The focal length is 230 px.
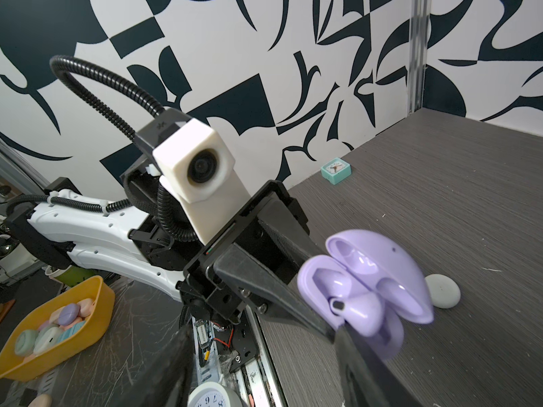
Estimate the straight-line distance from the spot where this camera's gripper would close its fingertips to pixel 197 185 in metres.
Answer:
0.078

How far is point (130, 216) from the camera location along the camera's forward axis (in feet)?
1.020

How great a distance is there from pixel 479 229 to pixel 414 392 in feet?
0.945

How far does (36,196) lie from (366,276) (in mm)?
411

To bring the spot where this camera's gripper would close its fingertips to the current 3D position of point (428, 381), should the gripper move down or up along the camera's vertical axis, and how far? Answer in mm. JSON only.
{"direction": "down", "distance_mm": 168}

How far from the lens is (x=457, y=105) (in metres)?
0.672

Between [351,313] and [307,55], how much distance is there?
644 millimetres

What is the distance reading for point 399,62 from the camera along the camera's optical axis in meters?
0.704

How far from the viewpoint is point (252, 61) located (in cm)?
54.9

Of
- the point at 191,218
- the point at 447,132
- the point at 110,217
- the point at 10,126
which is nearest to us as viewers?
the point at 191,218

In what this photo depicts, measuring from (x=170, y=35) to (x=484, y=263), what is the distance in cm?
69.6

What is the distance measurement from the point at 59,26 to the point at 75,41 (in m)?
0.026

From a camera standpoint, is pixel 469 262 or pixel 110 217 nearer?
pixel 110 217

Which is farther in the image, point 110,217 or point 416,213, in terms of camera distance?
point 416,213

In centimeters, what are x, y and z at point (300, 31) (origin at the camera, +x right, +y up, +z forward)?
(6.9, 39.1, 55.9)

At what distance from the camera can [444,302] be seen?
0.344m

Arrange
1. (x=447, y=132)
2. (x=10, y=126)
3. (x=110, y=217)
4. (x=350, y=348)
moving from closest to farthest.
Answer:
1. (x=350, y=348)
2. (x=110, y=217)
3. (x=10, y=126)
4. (x=447, y=132)

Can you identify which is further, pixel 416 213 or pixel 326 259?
pixel 416 213

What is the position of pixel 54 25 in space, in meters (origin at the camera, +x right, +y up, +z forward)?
(-0.382, 0.296, 0.398)

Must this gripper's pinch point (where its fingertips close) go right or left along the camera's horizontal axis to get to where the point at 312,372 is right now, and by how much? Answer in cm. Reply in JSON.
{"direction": "right", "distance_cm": 6.6}

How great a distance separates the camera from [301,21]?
21.66 inches

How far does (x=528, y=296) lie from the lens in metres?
0.328

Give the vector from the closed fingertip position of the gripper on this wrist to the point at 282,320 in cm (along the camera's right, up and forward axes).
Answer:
(1.0, -2.2, 6.0)

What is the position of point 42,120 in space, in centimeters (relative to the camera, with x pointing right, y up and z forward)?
(-46.1, 15.8, 45.1)

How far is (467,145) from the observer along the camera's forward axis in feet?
1.853

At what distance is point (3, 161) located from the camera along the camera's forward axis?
43.8 centimetres

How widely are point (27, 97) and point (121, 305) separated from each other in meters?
0.468
